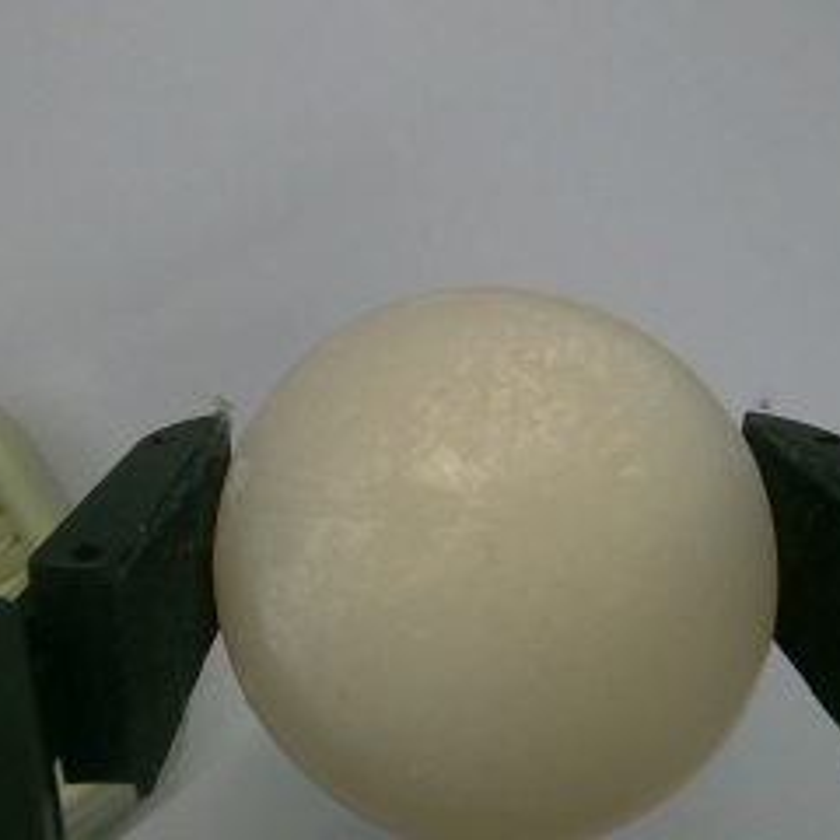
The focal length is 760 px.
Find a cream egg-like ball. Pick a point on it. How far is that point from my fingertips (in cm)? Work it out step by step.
Where the fingertips would meet: at (467, 470), depth ~ 11.4 cm
Cream egg-like ball: at (498, 579), depth ~ 7.5 cm
Forward = object depth - fingertip depth = 7.5 - 11.4 = -3.9 cm
Right of the fingertips ~ 0.0 cm
Down from the fingertips ~ 0.8 cm
Total distance = sqrt(forward**2 + right**2 + down**2) = sqrt((-3.9)**2 + 0.0**2 + 0.8**2) = 4.0 cm
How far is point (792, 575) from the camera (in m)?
0.087
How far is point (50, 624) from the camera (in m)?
0.067
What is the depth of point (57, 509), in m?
0.180
